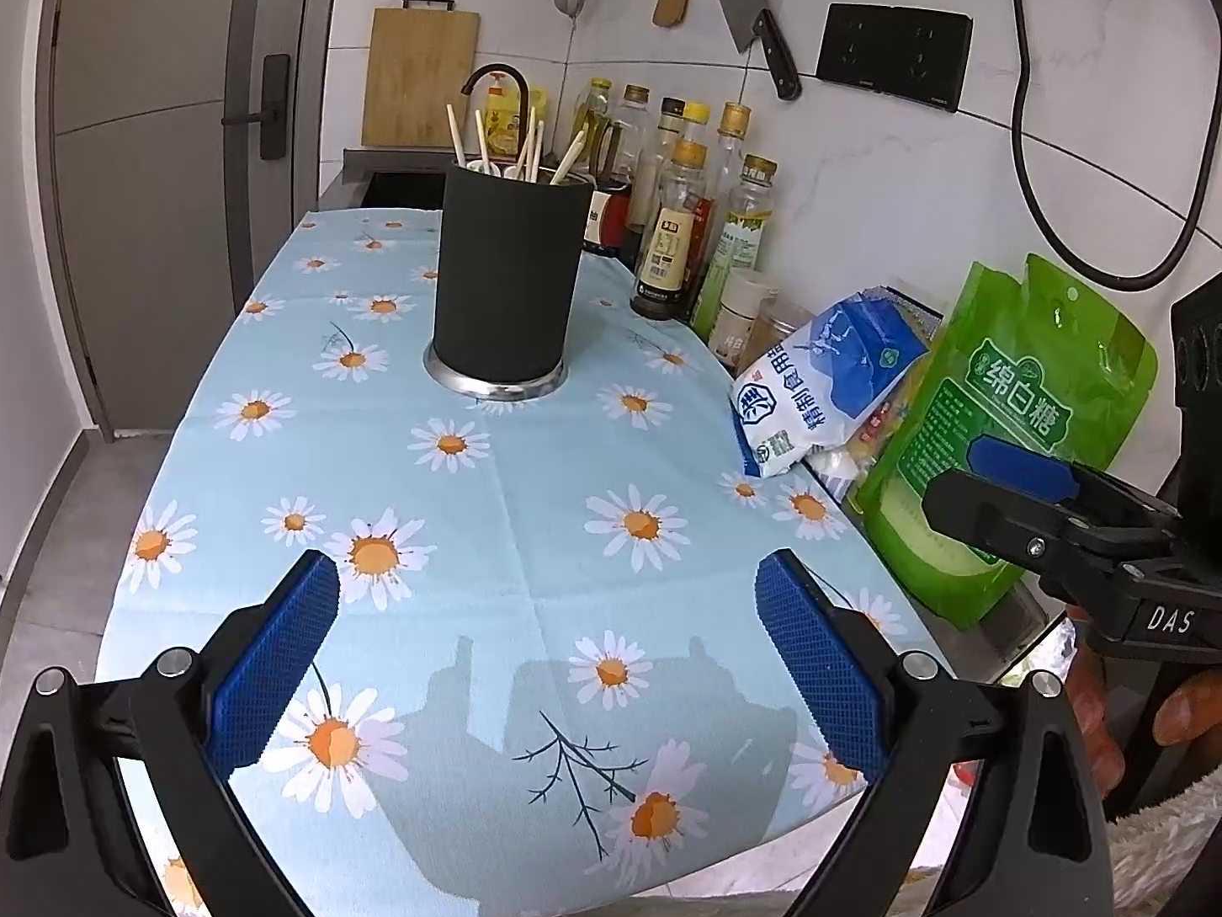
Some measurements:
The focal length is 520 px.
Find the daisy tablecloth and give the pixel. Write "none" for anything that's not in the picture. x=516, y=506
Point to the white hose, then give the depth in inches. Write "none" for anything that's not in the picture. none
